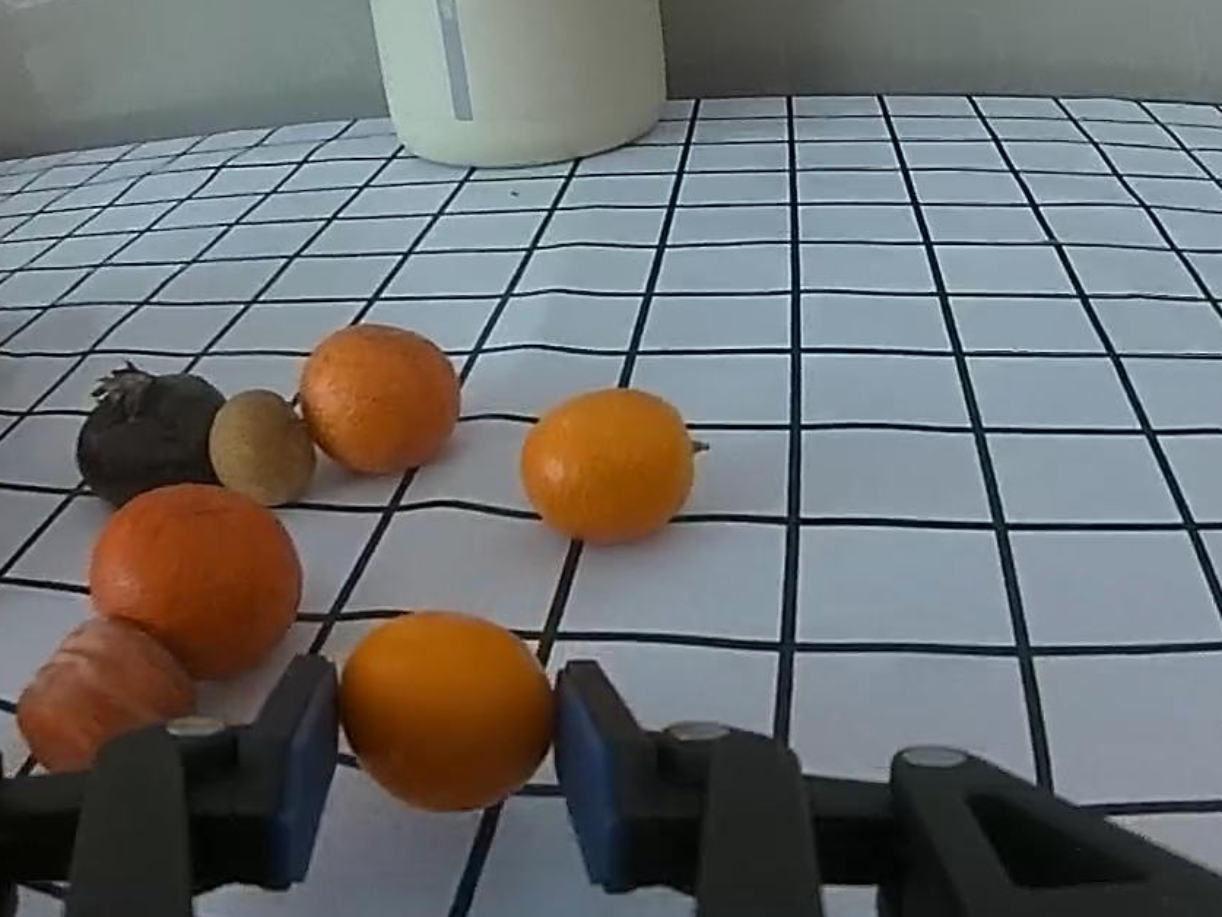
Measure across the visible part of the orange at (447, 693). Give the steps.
Real size: about 2.5 cm
Opposite edges: (447, 612), (447, 812)
Size in the image = 812 - 612 = 200 px
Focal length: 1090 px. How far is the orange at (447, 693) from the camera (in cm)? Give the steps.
Distance = focal length * real size / size in the image = 1090 * 2.5 / 200 = 13.6 cm
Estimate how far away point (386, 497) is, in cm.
26.4
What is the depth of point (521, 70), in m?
0.445
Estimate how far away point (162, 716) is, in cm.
18.6
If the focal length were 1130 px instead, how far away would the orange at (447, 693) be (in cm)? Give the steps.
Distance = focal length * real size / size in the image = 1130 * 2.5 / 200 = 14.1 cm
